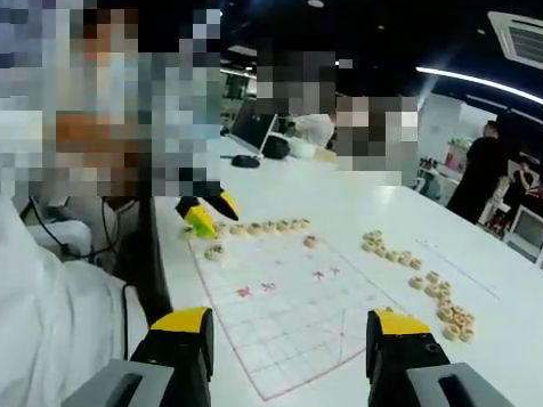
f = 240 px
The distance from the camera to the spot at pixel x=378, y=204 comes out to 74.8 centimeters.
Measured point to point, the spot at pixel x=469, y=254 and the spot at pixel x=378, y=204 are 35.3 centimeters apart.
As the crow flies, the spot at pixel x=223, y=296 to the spot at pixel x=332, y=180 is 71.2 centimeters.
From where the picture was taken, the spot at pixel x=223, y=296 is about 27.6 centimeters away.
The actual distance between the spot at pixel x=284, y=336 and the spot at pixel x=304, y=187 is close to 54.5 centimeters.
The spot at pixel x=324, y=234 appears at a camera distance of 48.3 centimeters.
